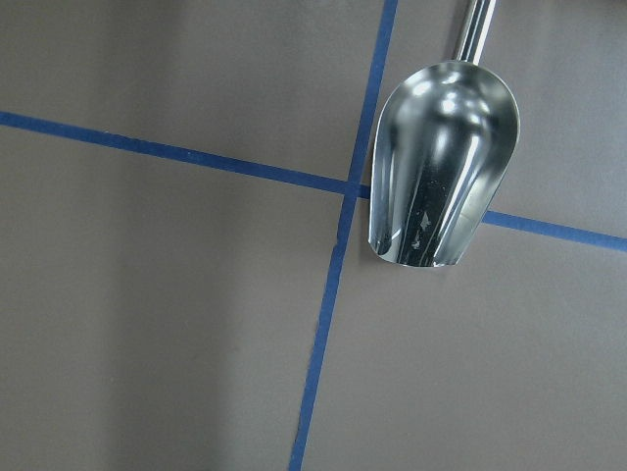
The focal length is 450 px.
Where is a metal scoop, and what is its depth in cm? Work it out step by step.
Position in the image: (447, 131)
Edges: (384, 107), (509, 157)
Apparent span = sqrt((509 - 384)**2 + (157 - 107)**2) = 135 px
Actual span ~ 9.3 cm
Depth = focal length * actual span / apparent span = 450 * 9.3 / 135 = 31.0 cm
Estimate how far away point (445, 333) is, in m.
0.357
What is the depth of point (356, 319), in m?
0.353
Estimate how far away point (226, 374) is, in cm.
35.0
